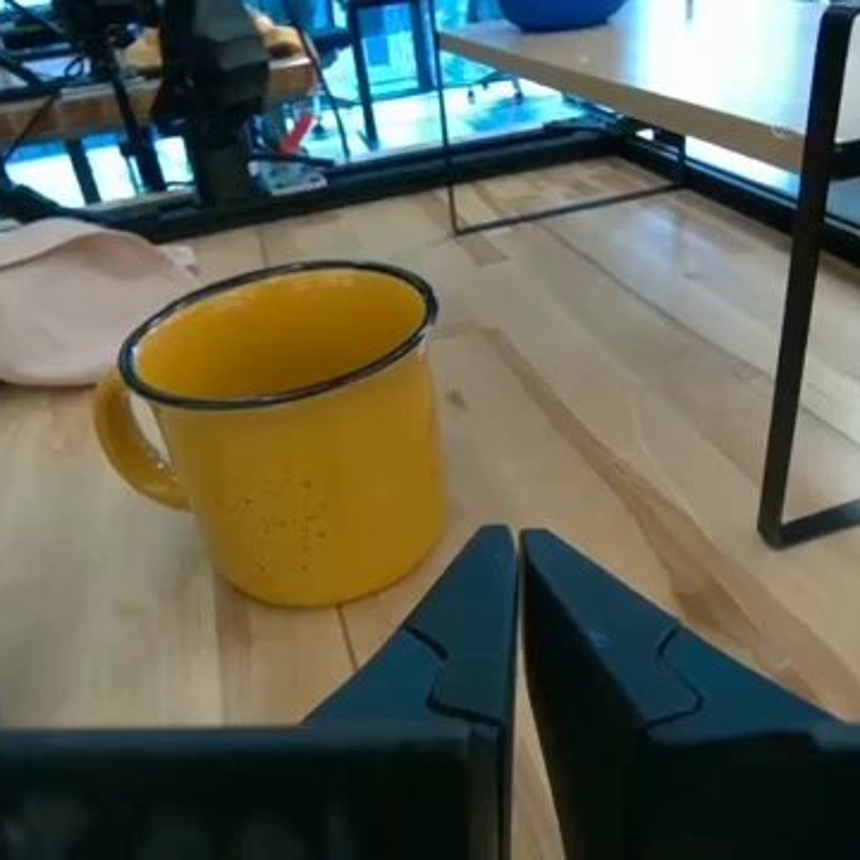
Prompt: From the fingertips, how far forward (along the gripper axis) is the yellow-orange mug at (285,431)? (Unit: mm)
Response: 130 mm

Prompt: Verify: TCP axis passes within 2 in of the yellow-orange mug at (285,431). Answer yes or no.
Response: no

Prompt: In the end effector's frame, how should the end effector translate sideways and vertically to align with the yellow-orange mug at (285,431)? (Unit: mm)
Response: left 66 mm, then down 29 mm

